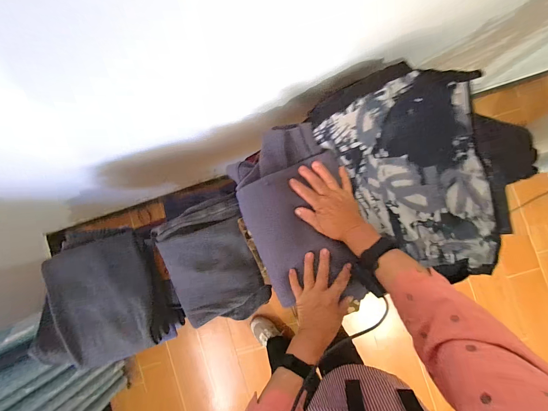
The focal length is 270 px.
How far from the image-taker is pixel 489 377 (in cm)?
23.5

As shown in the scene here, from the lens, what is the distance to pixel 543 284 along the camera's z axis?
3.547ft

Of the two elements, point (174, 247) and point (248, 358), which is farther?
point (248, 358)

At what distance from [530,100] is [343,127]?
1.09 meters

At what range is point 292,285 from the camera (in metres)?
0.53

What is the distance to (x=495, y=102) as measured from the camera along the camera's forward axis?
1.10 meters

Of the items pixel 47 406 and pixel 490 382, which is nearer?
pixel 490 382

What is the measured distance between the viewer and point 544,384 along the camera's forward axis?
21.7 centimetres

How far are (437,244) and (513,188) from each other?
0.99 metres

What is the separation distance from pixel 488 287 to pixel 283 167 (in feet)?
3.69

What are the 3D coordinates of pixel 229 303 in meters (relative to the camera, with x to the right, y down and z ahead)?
(-0.097, 0.213, 0.583)

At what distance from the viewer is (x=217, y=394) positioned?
47.66 inches

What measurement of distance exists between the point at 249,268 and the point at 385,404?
1.214 feet

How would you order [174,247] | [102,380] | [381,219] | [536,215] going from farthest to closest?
[536,215] > [102,380] > [174,247] > [381,219]

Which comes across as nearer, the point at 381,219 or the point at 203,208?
the point at 381,219

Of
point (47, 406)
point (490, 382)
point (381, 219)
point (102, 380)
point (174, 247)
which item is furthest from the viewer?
point (102, 380)

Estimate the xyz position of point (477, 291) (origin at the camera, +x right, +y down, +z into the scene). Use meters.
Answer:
(0.853, 0.361, 1.123)

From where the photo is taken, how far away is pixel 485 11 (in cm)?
55.4

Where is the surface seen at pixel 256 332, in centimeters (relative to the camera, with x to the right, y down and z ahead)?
(-7.2, 54.3, 114.0)

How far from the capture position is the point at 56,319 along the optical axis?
1.798 ft

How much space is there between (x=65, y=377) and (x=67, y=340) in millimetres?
507

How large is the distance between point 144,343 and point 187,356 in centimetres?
77.2

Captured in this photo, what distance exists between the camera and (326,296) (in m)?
0.49
